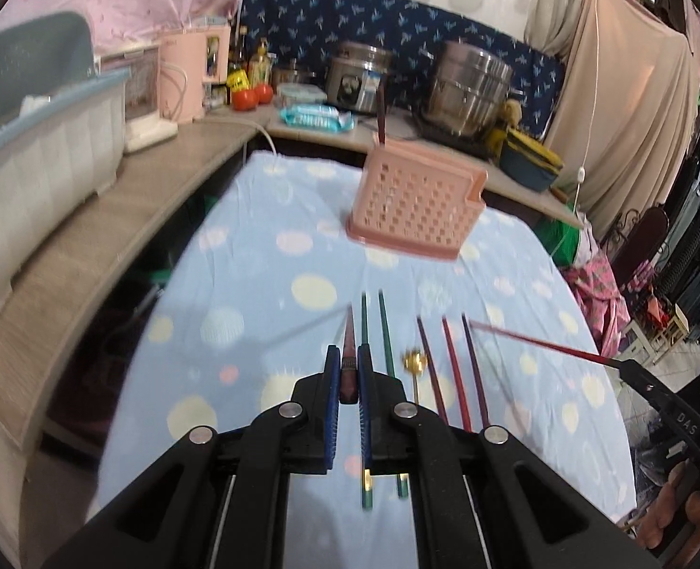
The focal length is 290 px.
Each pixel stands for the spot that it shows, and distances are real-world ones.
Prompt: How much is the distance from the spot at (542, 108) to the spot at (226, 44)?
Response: That's roughly 121.8 centimetres.

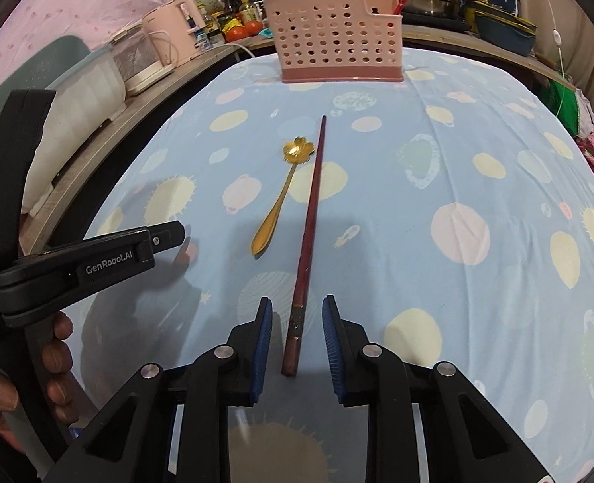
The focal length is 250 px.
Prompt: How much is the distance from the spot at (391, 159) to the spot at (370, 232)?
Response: That's roughly 7.6 centimetres.

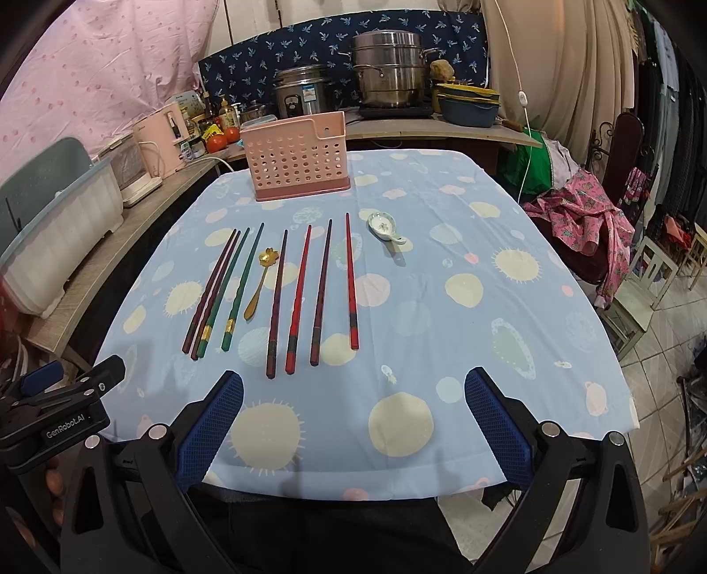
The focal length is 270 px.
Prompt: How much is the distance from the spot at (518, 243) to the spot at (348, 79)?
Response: That's roughly 122.2 centimetres.

